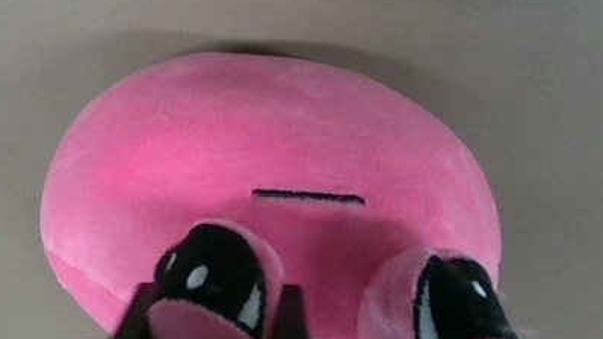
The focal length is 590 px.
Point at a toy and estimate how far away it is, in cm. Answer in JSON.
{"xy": [224, 176], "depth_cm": 18.5}
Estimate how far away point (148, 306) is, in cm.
14.6
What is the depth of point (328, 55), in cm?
29.5
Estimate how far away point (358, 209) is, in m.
0.179
